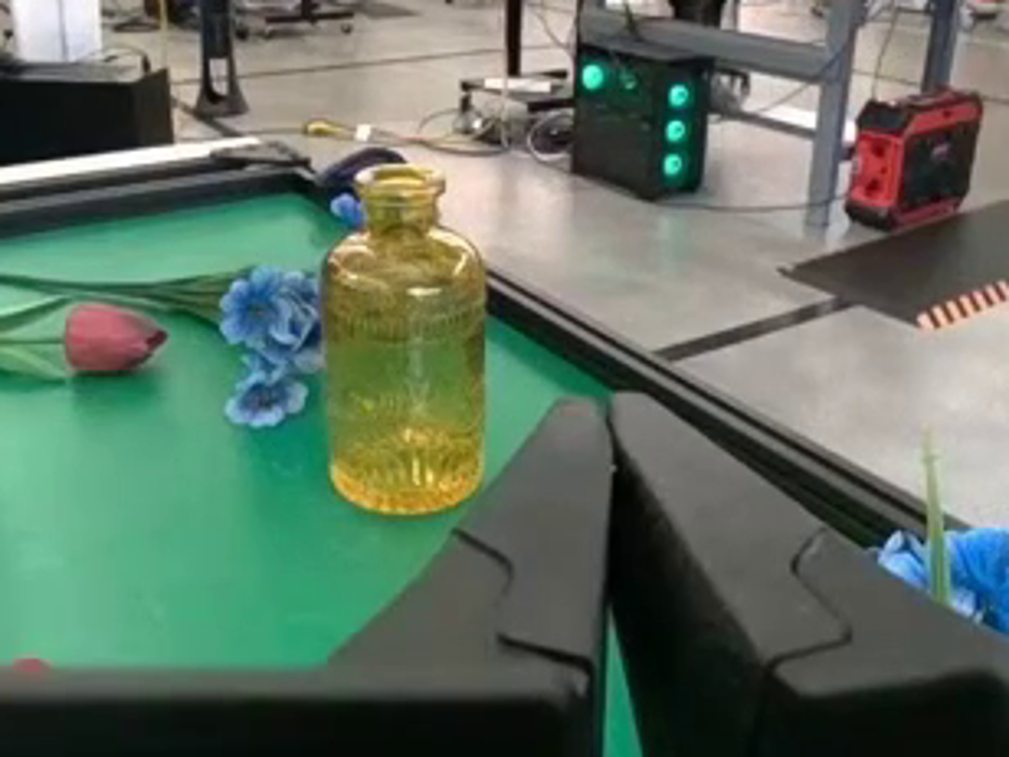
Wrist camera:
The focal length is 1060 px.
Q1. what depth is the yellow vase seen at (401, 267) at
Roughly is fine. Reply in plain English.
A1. The distance between the lens and the yellow vase seen at (401, 267) is 39 cm.

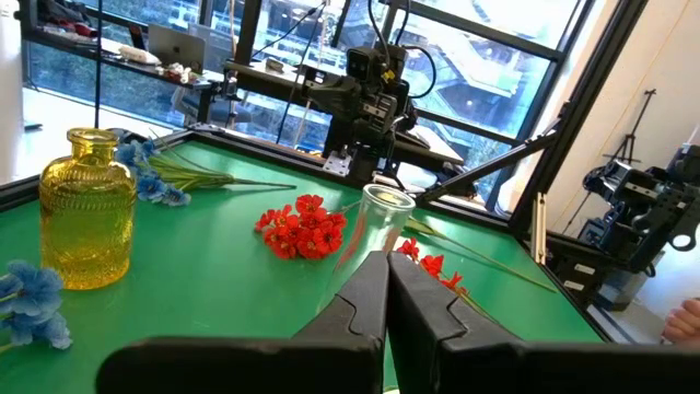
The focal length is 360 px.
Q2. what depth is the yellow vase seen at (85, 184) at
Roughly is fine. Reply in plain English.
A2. The distance between the lens and the yellow vase seen at (85, 184) is 28 cm.

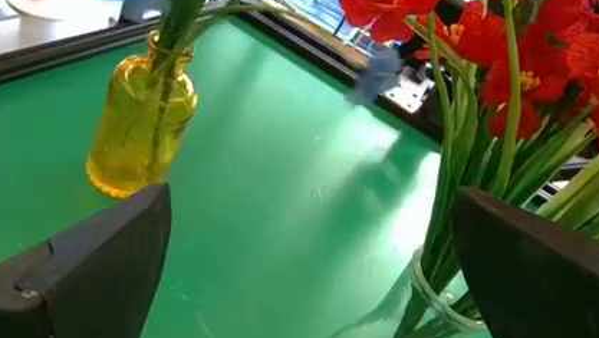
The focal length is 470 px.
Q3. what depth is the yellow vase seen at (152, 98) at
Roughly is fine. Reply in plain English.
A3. The distance between the lens and the yellow vase seen at (152, 98) is 33 cm.

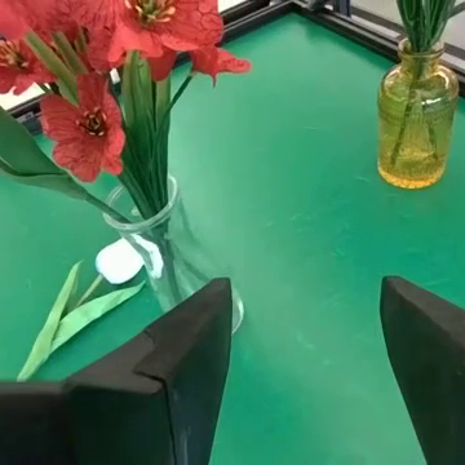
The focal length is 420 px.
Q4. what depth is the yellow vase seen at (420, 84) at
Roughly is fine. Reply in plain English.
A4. The distance between the lens and the yellow vase seen at (420, 84) is 33 cm.

